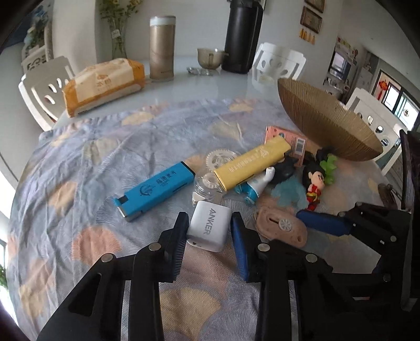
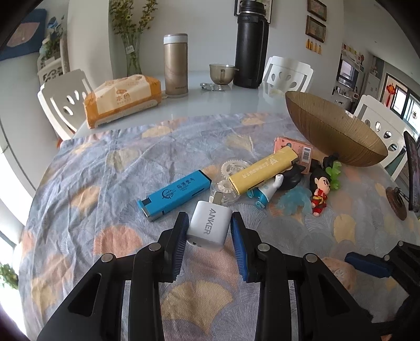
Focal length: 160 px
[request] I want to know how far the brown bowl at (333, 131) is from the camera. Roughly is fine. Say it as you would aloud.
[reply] Seventeen centimetres.
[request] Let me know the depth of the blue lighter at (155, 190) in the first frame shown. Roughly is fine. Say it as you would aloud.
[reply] Fourteen centimetres.
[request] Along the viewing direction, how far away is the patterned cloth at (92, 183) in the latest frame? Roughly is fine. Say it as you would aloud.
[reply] Eighteen centimetres.
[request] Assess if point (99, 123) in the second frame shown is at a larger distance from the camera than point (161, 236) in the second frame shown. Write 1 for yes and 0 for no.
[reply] 1
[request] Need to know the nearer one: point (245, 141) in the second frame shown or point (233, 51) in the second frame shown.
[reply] Point (245, 141) in the second frame shown.
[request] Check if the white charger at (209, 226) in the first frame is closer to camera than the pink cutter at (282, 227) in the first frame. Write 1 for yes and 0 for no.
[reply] 1
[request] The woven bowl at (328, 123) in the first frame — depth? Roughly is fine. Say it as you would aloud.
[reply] Sixteen centimetres.
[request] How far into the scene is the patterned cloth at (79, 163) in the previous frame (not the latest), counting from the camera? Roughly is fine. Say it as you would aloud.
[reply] Sixteen centimetres.
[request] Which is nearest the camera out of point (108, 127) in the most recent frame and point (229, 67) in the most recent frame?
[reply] Point (108, 127) in the most recent frame.
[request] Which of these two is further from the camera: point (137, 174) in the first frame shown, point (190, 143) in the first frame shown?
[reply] Point (190, 143) in the first frame shown.
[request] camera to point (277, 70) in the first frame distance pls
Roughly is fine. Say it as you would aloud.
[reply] Sixty-seven centimetres.
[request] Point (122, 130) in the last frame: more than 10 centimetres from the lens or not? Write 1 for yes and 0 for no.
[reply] 1
